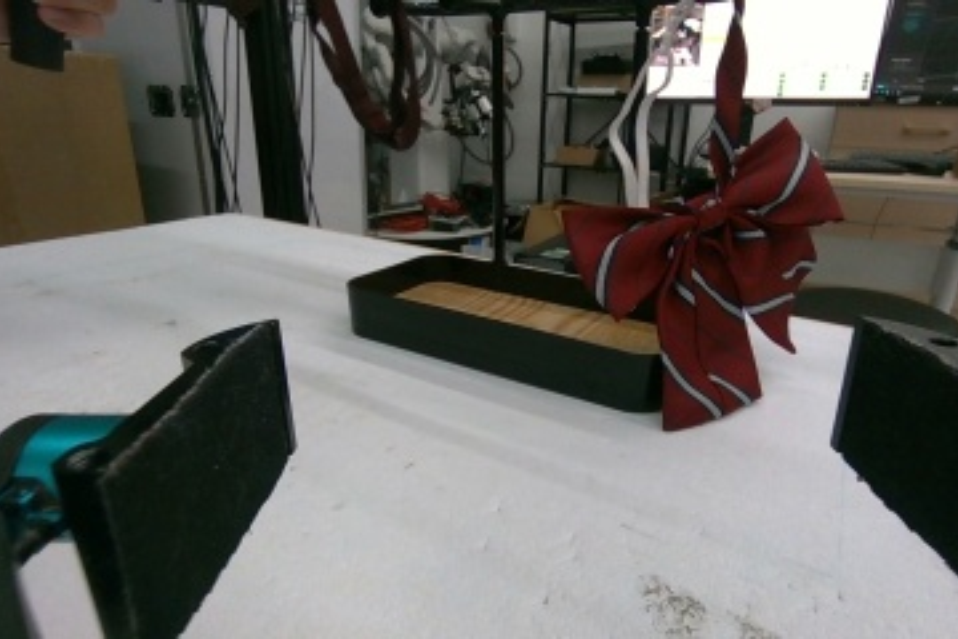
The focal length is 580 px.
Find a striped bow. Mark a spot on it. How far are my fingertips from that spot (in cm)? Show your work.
Where the fingertips would meet: at (545, 352), depth ≈ 11.2 cm
Striped bow: at (711, 267), depth ≈ 27.0 cm
Ahead = object depth − fingertip depth = 27.0 − 11.2 = 15.8 cm
Right of the fingertips ≈ 9.0 cm
Down from the fingertips ≈ -3.0 cm
Distance = √(ahead² + right² + down²) = √(15.8² + 9.0² + (-3.0)²) = 18.4 cm
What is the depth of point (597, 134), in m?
3.222
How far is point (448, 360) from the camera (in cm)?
31.5
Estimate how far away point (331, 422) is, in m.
0.255
